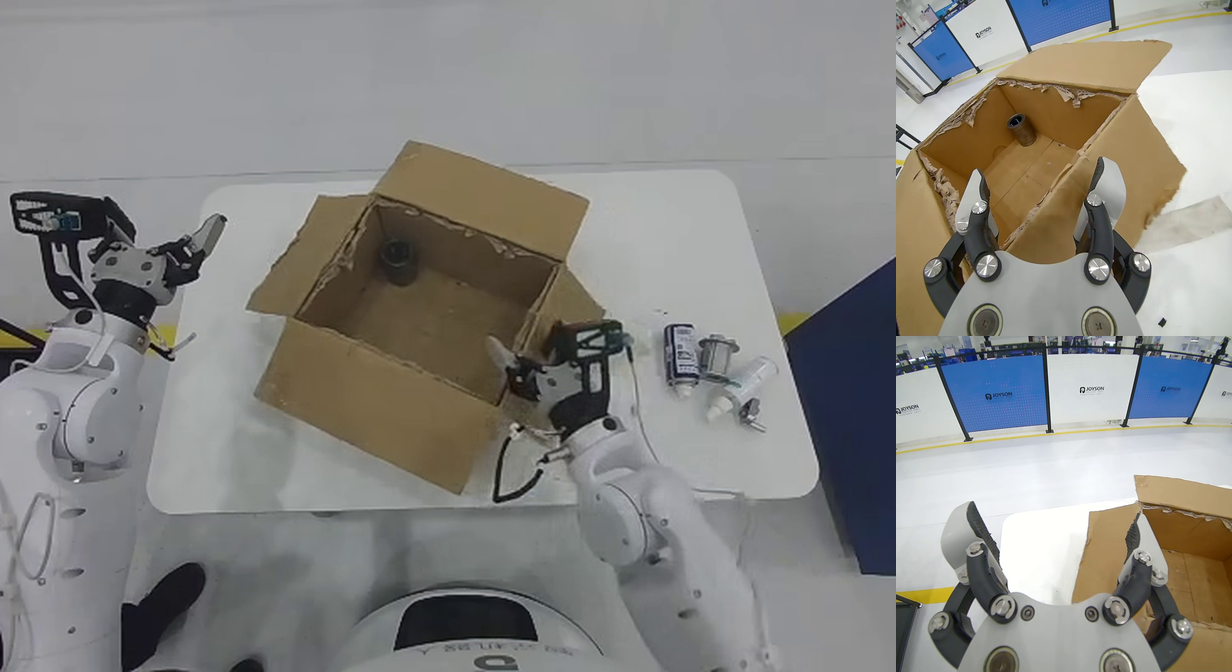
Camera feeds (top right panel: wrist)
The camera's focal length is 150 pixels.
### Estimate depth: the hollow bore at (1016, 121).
Its depth is about 0.39 m.

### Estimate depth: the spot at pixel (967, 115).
Its depth is about 0.33 m.

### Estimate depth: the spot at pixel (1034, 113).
Its depth is about 0.34 m.

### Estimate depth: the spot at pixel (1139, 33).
Its depth is about 1.90 m.

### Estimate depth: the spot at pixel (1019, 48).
Its depth is about 2.65 m.

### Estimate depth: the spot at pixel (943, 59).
Its depth is about 3.02 m.

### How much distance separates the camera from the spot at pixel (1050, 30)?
The spot at pixel (1050, 30) sits about 2.33 m away.

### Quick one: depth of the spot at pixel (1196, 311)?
0.18 m from the camera.

